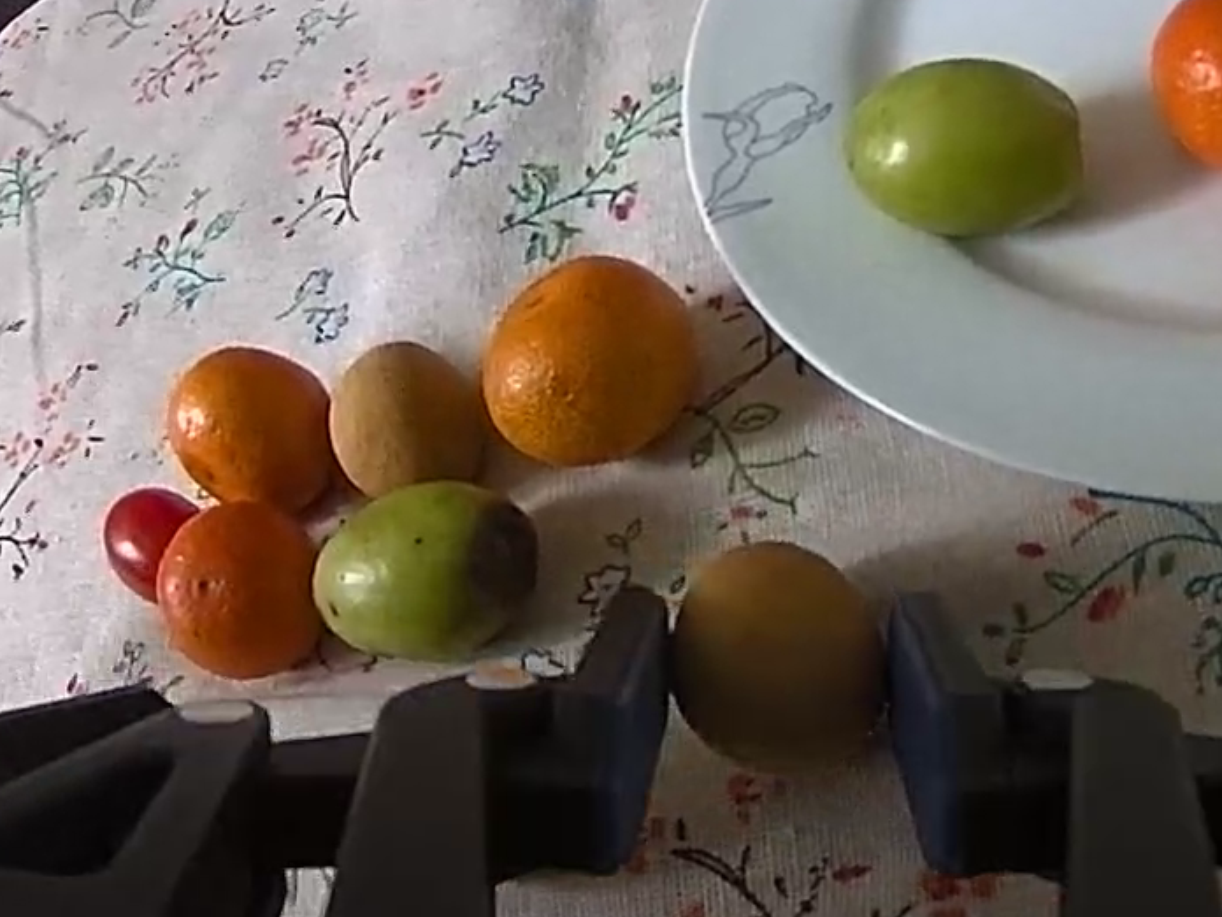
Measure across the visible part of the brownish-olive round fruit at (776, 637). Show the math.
Actual size ~ 2.5 cm
Endpoints: (776, 543), (776, 772)
Apparent size = 772 - 543 = 229 px
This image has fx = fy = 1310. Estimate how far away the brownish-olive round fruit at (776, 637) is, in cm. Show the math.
Depth = focal length * actual size / apparent size = 1310 * 2.5 / 229 = 14.3 cm
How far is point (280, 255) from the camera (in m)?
0.285
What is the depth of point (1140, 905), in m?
0.067
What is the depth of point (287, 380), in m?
0.222
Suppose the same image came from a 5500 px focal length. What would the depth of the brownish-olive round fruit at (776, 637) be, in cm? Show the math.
Depth = focal length * actual size / apparent size = 5500 * 2.5 / 229 = 60.0 cm
